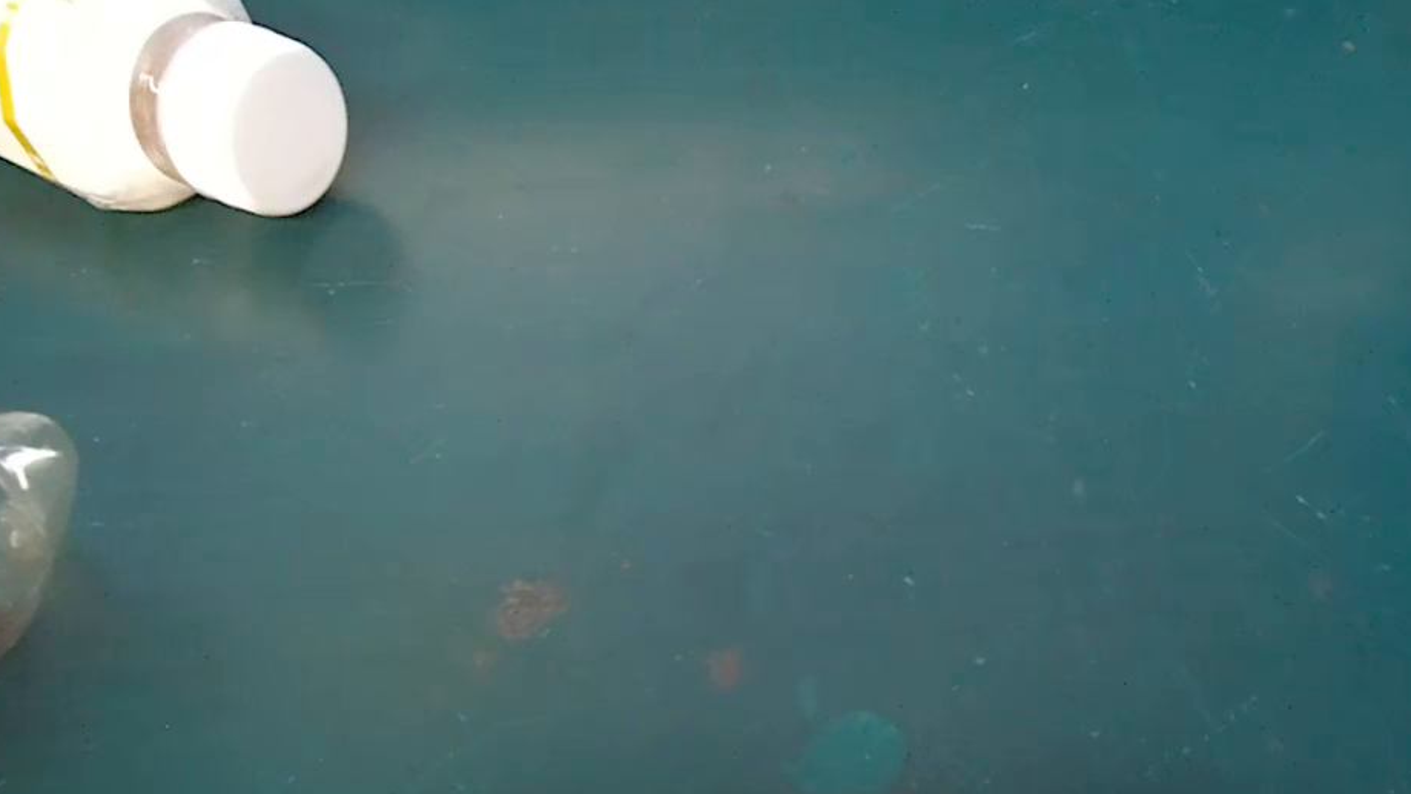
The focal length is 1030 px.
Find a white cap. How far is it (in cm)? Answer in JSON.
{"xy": [252, 117], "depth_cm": 24.5}
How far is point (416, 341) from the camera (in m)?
0.25
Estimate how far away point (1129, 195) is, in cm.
28.7
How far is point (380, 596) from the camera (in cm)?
20.6
